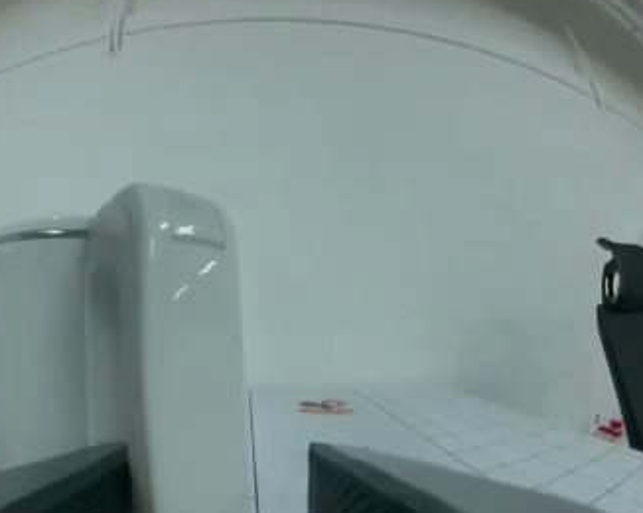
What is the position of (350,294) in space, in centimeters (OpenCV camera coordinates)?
(8.4, 10.9, 87.3)

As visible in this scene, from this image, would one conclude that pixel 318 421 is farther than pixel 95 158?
No

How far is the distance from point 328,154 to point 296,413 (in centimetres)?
74.2

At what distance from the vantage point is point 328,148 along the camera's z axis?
0.94 metres

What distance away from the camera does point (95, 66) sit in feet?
2.74

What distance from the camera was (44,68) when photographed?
0.79 m

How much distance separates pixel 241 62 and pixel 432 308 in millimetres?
1025

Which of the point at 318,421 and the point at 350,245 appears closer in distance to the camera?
the point at 318,421

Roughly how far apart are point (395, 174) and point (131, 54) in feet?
3.42

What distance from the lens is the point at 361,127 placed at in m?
0.99

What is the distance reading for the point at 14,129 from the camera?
0.72 meters

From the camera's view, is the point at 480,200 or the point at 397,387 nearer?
the point at 397,387

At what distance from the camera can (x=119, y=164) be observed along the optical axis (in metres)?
0.79

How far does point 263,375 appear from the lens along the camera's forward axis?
769 millimetres

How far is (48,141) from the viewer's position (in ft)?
2.45

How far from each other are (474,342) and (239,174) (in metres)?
0.90

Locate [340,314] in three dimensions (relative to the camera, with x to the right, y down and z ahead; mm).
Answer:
(56, 163, 855)

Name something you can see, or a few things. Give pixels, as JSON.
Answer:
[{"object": "office chair", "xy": [642, 340]}]
